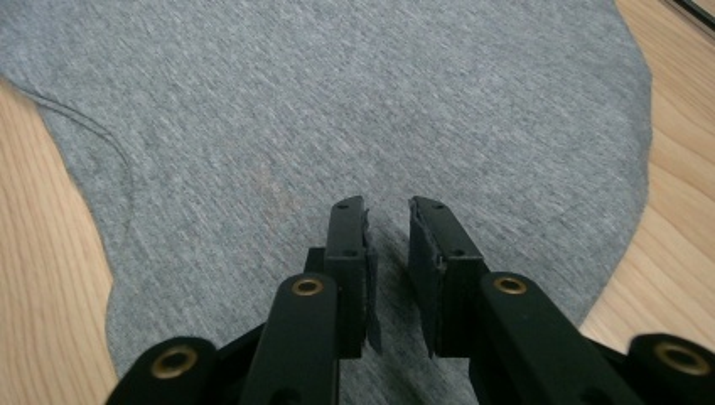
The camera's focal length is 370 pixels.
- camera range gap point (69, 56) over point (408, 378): 56 mm
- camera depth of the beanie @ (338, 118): 120 mm
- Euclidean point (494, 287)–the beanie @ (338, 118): 76 mm
